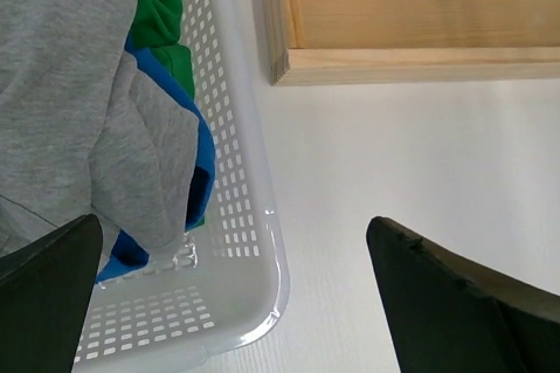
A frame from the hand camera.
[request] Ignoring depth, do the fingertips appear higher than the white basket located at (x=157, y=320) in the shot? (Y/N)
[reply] Y.
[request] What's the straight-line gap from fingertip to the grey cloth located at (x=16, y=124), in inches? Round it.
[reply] I'd put it at 5 in.
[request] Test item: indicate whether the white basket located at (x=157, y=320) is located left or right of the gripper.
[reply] From what I can see, left.
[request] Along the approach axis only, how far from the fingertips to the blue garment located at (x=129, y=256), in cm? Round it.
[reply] Approx. 6 cm.
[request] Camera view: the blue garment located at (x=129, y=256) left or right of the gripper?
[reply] Left!
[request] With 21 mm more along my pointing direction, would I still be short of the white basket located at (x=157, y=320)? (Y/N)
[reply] Y
